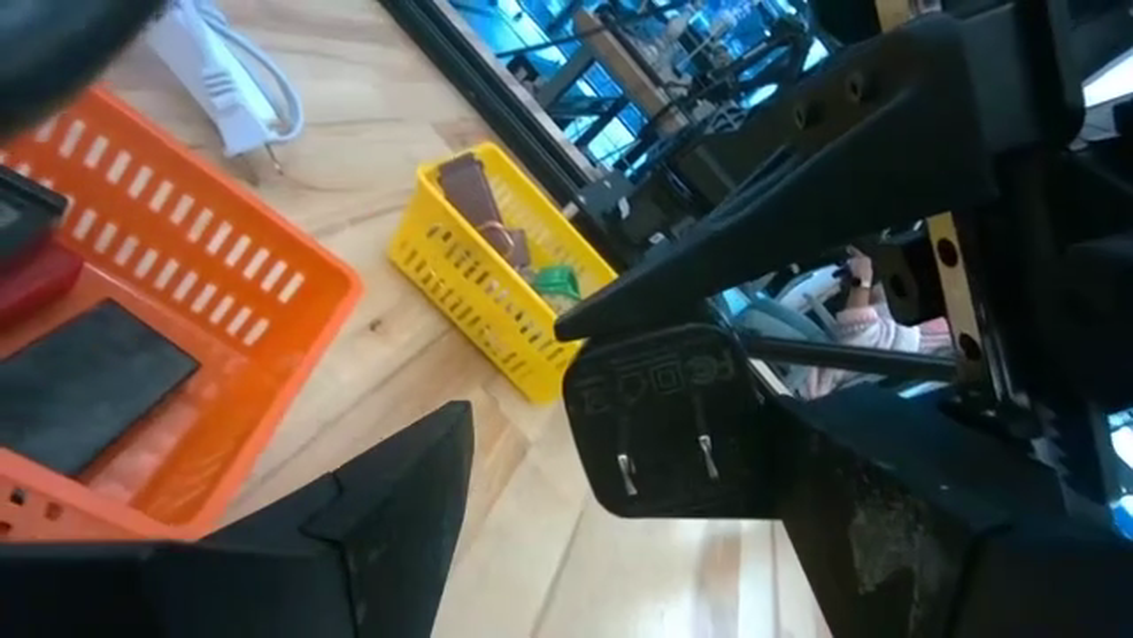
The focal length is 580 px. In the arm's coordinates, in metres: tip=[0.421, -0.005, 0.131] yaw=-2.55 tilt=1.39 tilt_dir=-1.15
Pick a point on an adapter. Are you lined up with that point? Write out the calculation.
Adapter: at (682, 435)
Spot straight below the gripper: (623, 425)
Error right in the picture ≈ 0.005 m
Error up in the picture ≈ -0.006 m
Picture right, in the arm's axes = (cos(yaw), sin(yaw)) = (cos(-2.55), sin(-2.55)) = (-0.830, -0.558)
Picture up, in the arm's axes = (-sin(yaw), cos(yaw)) = (0.558, -0.830)
Move = error right × picture right + error up × picture up = 0.005 × (-0.830, -0.558) + (-0.006) × (0.558, -0.830) = (-0.007, 0.002) m
New position = tip + move = (0.421, -0.005) + (-0.007, 0.002) = (0.414, -0.003) m
Length of the move = √((-0.007)² + 0.002²) = 0.007 m
Lined up (within 0.02 m)? 0.007 < 0.02, so yes
